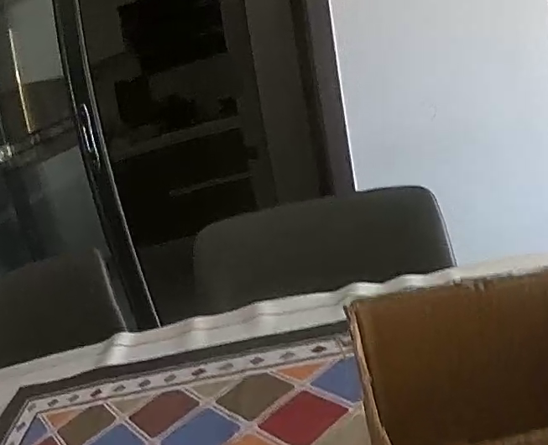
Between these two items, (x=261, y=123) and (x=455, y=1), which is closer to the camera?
(x=455, y=1)

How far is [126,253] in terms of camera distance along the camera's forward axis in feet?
5.371

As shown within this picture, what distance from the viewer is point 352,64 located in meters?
1.318

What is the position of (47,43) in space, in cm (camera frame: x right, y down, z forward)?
(-74.3, -60.4, 147.7)

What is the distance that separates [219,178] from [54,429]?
2.892 m

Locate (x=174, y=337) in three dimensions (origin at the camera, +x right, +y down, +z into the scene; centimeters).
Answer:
(-13.9, 14.8, 69.0)

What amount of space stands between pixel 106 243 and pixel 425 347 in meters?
1.487

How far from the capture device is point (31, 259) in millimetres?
1704

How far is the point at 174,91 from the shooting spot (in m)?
3.467

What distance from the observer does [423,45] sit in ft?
4.235

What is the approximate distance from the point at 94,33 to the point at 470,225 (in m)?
3.017

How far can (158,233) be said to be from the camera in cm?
352.2

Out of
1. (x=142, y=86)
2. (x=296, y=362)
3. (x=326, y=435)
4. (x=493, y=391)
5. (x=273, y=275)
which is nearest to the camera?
(x=493, y=391)

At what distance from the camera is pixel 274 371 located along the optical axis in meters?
0.543

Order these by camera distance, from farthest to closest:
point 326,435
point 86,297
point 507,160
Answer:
1. point 507,160
2. point 86,297
3. point 326,435

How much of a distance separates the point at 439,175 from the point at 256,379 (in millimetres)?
1021

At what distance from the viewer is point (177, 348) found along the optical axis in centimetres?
65.4

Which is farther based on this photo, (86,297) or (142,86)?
(142,86)

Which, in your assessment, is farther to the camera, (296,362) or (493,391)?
(296,362)

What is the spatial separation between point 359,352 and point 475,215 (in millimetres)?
1276

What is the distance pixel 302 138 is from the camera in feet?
5.093

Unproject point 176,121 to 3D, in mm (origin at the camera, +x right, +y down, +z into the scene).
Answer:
(-689, -714, 3505)

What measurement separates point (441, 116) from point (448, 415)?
1138 mm
